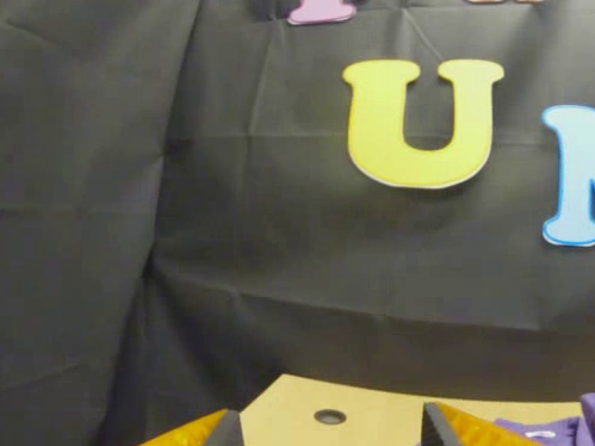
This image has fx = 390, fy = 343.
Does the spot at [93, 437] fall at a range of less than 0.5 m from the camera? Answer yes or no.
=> no
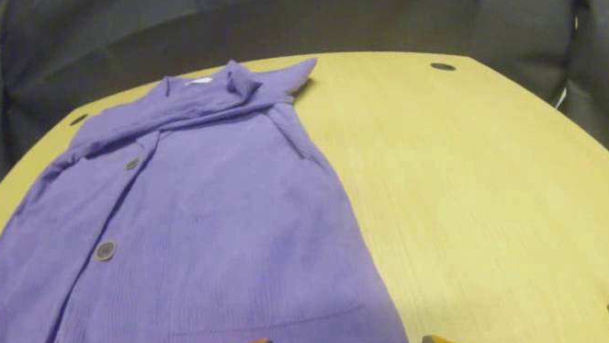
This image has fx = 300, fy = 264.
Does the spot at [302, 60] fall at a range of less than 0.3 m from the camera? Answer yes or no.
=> no
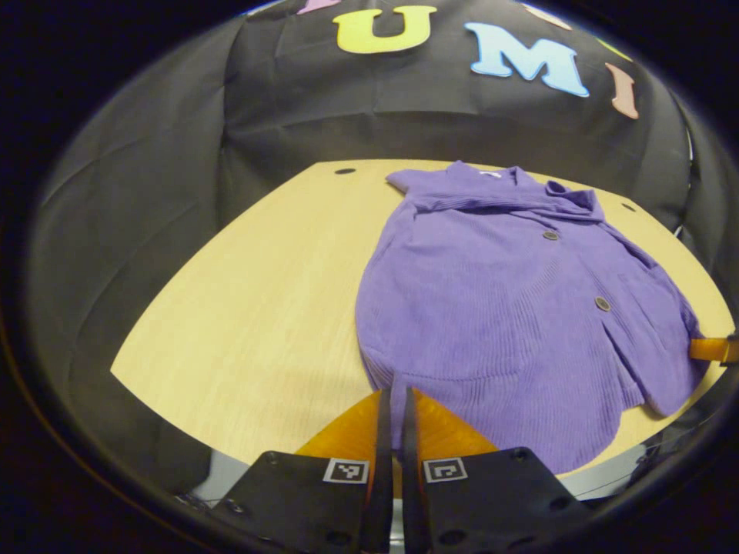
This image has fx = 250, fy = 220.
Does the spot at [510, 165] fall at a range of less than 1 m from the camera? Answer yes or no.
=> yes
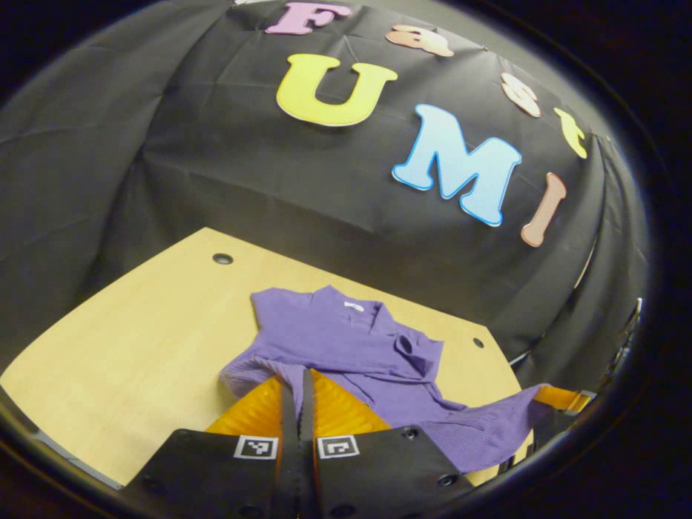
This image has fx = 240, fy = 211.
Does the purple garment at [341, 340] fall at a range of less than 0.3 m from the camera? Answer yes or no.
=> no
